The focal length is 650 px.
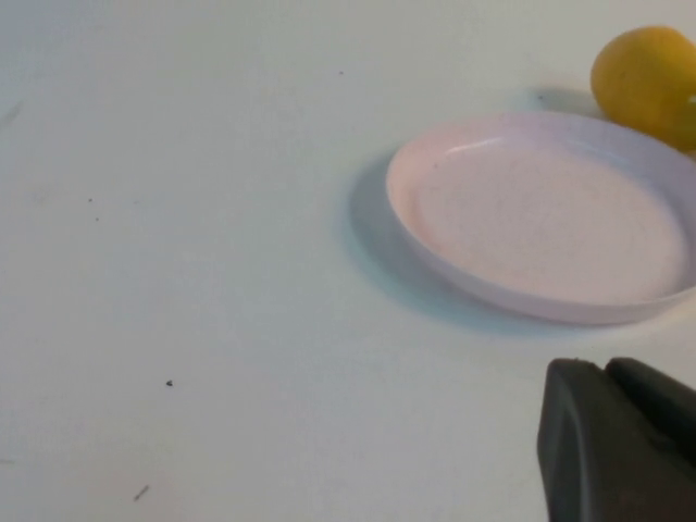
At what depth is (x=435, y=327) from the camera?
30.8 centimetres

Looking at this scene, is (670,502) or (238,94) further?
(238,94)

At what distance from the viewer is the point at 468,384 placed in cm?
28.2

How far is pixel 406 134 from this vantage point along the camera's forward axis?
44.6cm

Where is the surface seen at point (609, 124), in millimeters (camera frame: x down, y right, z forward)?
(-93, 169, 422)

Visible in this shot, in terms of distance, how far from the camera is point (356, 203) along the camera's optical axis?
38.5 cm

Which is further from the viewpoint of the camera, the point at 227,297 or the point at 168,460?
the point at 227,297

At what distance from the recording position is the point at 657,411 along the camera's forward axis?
90 mm

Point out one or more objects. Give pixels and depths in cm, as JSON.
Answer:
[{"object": "pink plate", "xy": [544, 218], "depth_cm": 37.2}]

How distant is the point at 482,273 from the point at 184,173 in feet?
0.642

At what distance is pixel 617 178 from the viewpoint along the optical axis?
40.3cm

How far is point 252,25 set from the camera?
59.9 centimetres

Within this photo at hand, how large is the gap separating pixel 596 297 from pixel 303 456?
16.5 cm

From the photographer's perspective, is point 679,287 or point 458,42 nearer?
point 679,287

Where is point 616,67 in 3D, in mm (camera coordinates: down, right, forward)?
(-134, 180, 439)

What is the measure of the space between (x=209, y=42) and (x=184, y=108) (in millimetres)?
121

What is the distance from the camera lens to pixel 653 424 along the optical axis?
0.087 meters

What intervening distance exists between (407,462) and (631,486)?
18.9 centimetres
